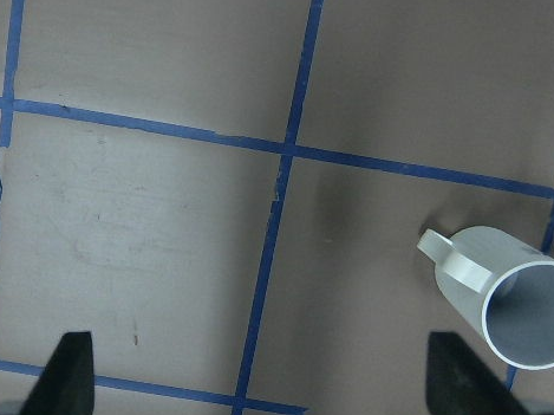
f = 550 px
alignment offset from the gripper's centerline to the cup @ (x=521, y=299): 24.5 cm to the right, 10.3 cm down
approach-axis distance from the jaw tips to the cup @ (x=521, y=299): 29.3 cm
